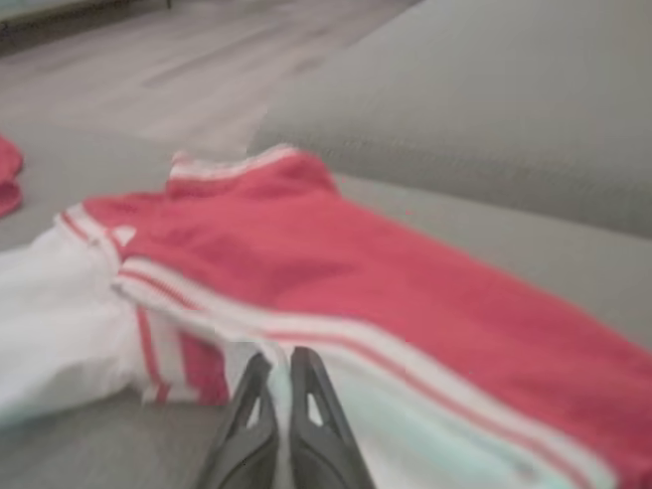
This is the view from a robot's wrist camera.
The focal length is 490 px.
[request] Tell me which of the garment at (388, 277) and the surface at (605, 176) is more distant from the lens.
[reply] surface at (605, 176)
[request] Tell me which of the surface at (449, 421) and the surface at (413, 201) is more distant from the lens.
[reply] surface at (413, 201)
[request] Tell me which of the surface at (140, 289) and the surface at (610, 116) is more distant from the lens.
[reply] surface at (610, 116)
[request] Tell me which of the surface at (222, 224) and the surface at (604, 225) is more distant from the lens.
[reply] surface at (604, 225)
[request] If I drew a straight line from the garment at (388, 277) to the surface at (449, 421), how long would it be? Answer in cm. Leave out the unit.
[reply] 6.6
